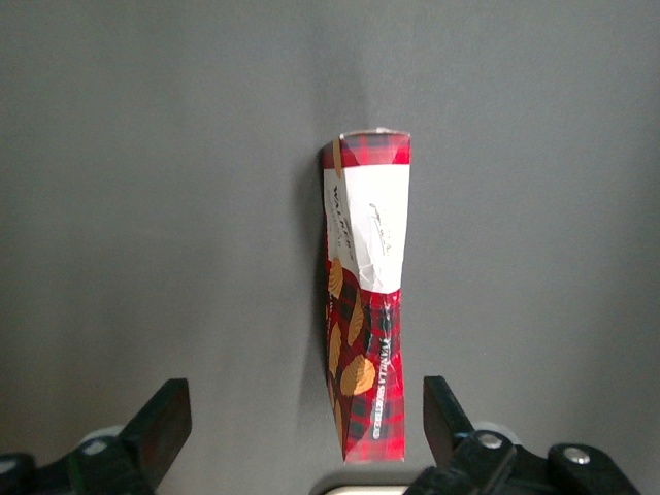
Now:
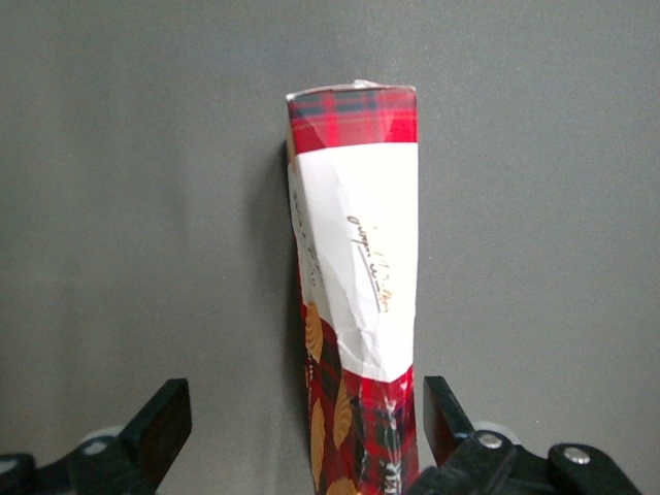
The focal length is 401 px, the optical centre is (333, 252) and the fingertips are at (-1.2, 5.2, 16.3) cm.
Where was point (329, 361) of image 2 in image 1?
[346, 295]
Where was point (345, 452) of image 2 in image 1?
[358, 340]
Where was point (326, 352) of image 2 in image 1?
[344, 289]
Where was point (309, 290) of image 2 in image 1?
[335, 249]
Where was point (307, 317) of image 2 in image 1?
[331, 268]
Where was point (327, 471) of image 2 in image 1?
[342, 362]
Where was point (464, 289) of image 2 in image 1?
[438, 257]
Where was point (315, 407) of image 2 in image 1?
[333, 329]
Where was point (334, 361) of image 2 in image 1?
[351, 293]
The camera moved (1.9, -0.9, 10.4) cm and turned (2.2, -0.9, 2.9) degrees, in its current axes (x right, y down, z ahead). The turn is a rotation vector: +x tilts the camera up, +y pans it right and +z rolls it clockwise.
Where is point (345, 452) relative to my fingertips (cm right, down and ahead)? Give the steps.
In image 1: (358, 340)
Lens distortion: small
With the camera's turn undone = (358, 340) rotated by (-2.2, 0.9, -2.9) degrees = (369, 355)
Shift in y = 355 - 452 = -97 px
Pixels from centre = 355 - 252 = 103 px
Depth = (focal length * move down - pixels from centre * move ahead) / shift = (401 * (-0.9) - 103 * 10.4) / (-97) = (-360.9 - 1071.2) / (-97) = -1432.1 / (-97) = 14.8 cm
Right of the camera = (x - centre x) * depth / focal length = (345 - 333) * 14.8 / 401 = 0.4 cm
Down from the camera = (y - centre y) * depth / focal length = (452 - 252) * 14.8 / 401 = 7.4 cm
From the fingertips = (right, down, depth) - fingertips = (0.4, 7.4, 14.8) - (-1.2, 5.2, 16.3) = (1.6, 2.2, -1.5) cm
Is that point where the fingertips would close? no
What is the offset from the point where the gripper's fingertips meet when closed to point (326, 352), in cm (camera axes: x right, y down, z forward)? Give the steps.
In image 1: (344, 289)
Lens distortion: small
With the camera's turn undone = (344, 289) rotated by (-2.2, 0.9, -2.9) degrees = (353, 304)
Shift in y = 304 - 352 = -48 px
Pixels from centre = 304 - 252 = 52 px
Depth = (focal length * move down - pixels from centre * move ahead) / shift = (401 * (-0.9) - 52 * 10.4) / (-48) = (-360.9 - 540.8) / (-48) = -901.7 / (-48) = 18.8 cm
Right of the camera = (x - centre x) * depth / focal length = (326 - 333) * 18.8 / 401 = -0.3 cm
Down from the camera = (y - centre y) * depth / focal length = (352 - 252) * 18.8 / 401 = 4.7 cm
From the fingertips = (right, down, depth) - fingertips = (-0.3, 4.7, 18.8) - (-1.2, 5.2, 16.3) = (0.9, -0.5, 2.5) cm
Is that point where the fingertips would close? no
